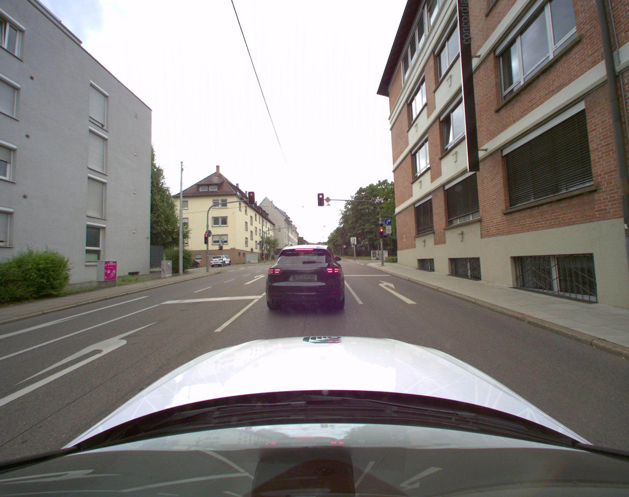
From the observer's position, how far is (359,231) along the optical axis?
4056cm

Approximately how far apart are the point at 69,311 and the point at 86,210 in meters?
8.98

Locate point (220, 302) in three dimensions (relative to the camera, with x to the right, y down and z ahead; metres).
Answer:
(-3.06, 1.68, 7.30)

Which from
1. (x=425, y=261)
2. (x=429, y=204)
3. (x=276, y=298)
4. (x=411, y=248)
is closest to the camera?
(x=276, y=298)

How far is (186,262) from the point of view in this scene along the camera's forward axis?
18.2m

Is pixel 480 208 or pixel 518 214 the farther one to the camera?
pixel 480 208

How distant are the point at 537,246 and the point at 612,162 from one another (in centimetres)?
258

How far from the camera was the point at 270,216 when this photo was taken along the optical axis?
69207 millimetres

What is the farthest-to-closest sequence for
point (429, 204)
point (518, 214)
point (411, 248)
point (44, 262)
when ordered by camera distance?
point (411, 248), point (429, 204), point (44, 262), point (518, 214)

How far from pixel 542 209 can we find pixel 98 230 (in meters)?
20.9

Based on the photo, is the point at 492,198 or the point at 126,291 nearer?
the point at 492,198

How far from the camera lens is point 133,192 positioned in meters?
16.5

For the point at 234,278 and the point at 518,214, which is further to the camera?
the point at 234,278

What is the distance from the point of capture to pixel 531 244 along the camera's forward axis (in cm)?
718

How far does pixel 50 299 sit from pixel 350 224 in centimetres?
3928

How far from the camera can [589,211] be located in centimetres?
564

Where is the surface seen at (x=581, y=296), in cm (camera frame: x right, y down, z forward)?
(677, 125, 607)

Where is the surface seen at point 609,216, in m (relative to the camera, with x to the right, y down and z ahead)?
(6.49, -0.68, 5.26)

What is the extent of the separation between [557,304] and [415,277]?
5767 mm

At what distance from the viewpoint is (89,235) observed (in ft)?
44.9

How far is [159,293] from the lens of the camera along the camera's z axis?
389 inches

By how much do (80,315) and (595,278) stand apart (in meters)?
13.2

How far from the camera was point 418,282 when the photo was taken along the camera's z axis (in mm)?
10163
